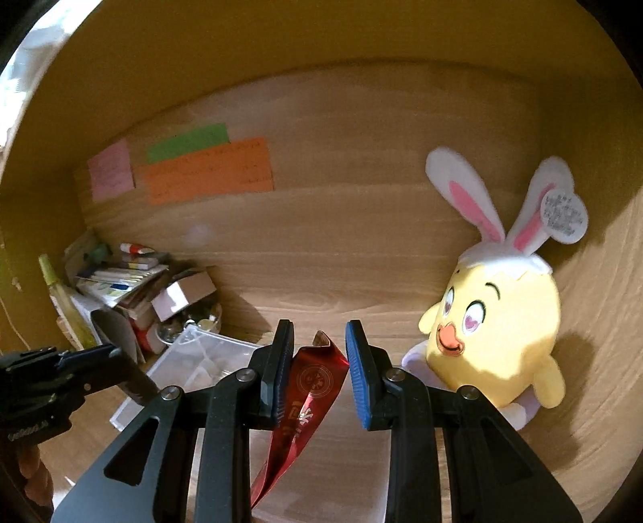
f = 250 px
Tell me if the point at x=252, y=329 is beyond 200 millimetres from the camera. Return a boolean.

true

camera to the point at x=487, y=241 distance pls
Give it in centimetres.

20.5 centimetres

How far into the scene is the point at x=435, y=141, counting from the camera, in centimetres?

20.9 centimetres

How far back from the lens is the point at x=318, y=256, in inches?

11.9 inches

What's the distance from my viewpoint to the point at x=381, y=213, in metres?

0.261 metres

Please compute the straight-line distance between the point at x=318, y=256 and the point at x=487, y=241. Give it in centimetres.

19.5 centimetres

